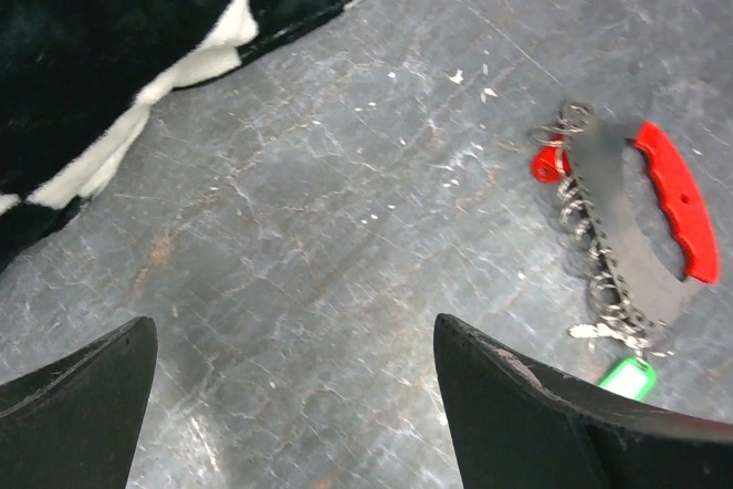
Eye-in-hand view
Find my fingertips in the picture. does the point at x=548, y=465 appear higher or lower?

The point at x=548, y=465 is lower in the picture.

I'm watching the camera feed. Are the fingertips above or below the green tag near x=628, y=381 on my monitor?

In the camera image, the fingertips are above the green tag near x=628, y=381.

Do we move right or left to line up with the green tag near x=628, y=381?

Right.

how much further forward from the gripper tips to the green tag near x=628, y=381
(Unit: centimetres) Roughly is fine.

5 cm along the approach axis.

